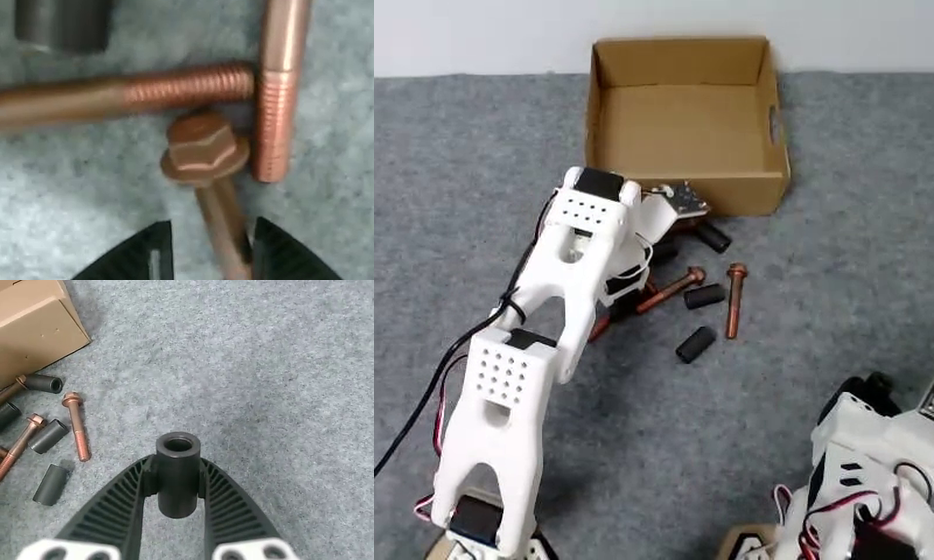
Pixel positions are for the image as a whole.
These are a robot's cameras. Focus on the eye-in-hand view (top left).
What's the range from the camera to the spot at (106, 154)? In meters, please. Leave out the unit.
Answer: 0.115
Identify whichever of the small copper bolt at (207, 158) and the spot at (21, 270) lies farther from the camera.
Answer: spot at (21, 270)
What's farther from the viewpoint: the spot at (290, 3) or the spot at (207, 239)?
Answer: spot at (207, 239)
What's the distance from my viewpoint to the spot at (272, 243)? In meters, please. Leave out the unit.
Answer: 0.110
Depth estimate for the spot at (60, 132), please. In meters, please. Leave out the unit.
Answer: 0.112
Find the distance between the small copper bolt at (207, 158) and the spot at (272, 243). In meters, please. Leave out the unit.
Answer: 0.028
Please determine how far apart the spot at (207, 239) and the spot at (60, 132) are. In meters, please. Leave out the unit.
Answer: 0.049
